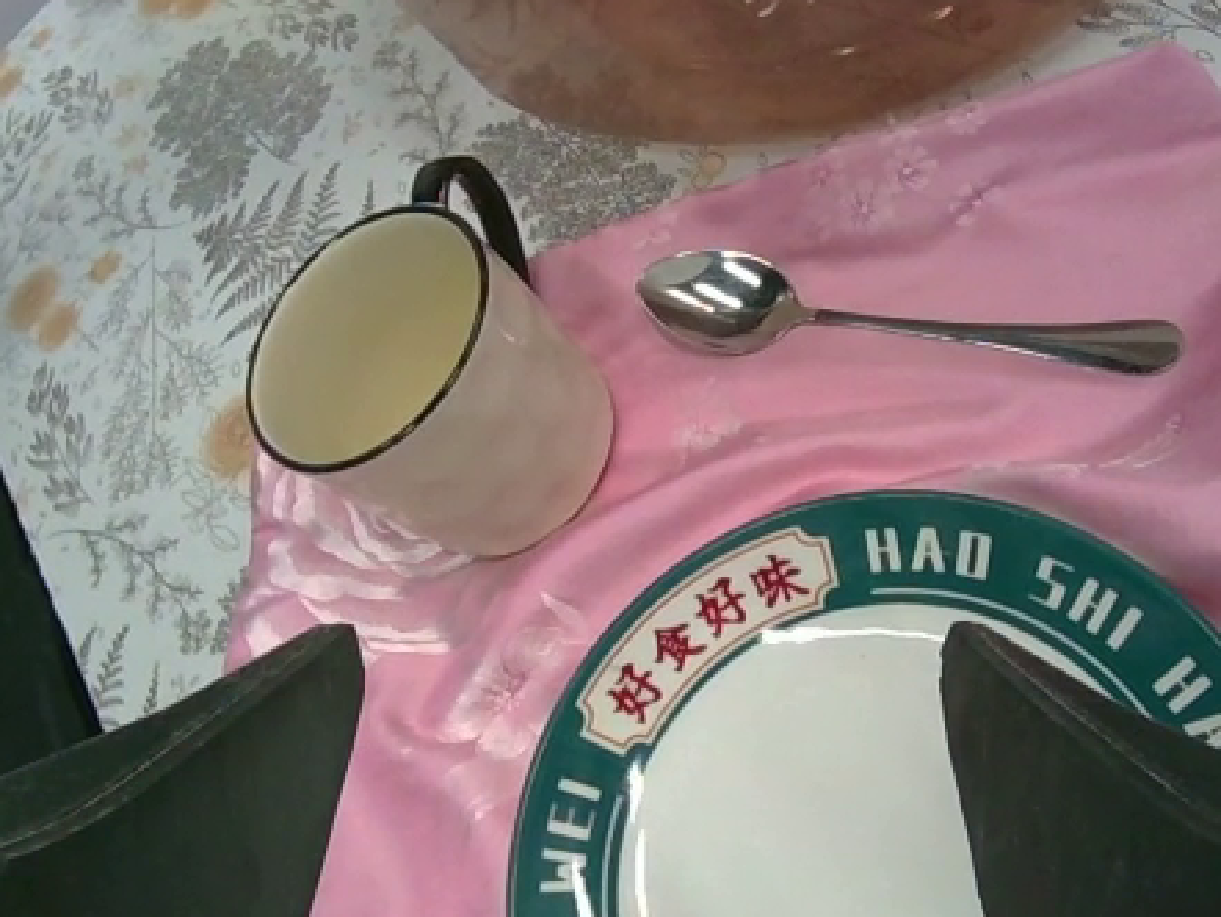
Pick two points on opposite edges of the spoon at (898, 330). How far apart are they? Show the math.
Physical span ≈ 16.4 cm
Edges: (638, 287), (1153, 372)
Span in pixels = √((1153 - 638)² + (372 - 287)²) = 522 px
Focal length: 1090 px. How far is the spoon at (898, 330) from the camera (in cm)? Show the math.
Depth = focal length · physical span / span in pixels = 1090 · 16.4 / 522 = 34.2 cm
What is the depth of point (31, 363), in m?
0.56
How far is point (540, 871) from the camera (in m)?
0.30
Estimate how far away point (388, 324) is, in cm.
34.3
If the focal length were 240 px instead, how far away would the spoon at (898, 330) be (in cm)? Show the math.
Depth = focal length · physical span / span in pixels = 240 · 16.4 / 522 = 7.5 cm
